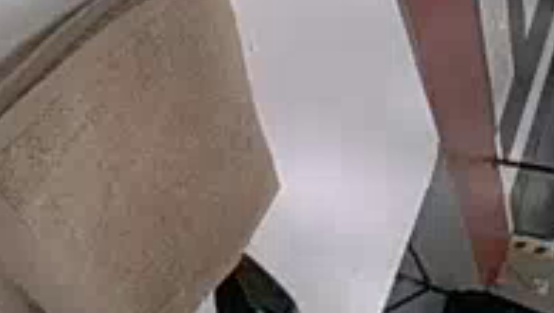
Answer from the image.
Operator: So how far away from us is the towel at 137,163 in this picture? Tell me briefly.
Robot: Roughly 30.4 cm.
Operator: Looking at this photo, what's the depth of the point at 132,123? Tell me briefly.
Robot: Estimated at 29.5 cm.
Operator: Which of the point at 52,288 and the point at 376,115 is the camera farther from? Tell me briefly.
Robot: Looks like the point at 376,115.
